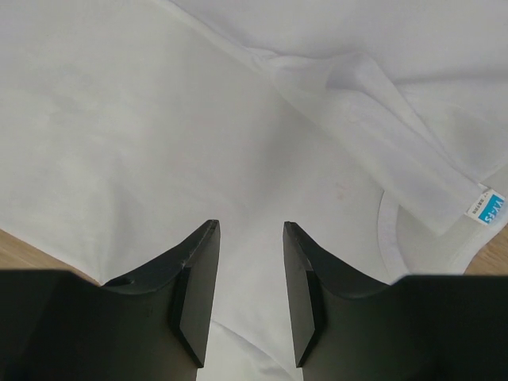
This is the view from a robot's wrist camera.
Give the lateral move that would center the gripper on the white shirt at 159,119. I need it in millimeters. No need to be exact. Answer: 68 millimetres to the left, more or less.
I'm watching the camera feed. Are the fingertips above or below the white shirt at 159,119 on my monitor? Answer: The fingertips appear below the white shirt at 159,119 in the picture.
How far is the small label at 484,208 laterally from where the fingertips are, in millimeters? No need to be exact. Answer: It comes to 174 millimetres to the right.
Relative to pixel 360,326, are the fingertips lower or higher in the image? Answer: The fingertips are higher in the image.
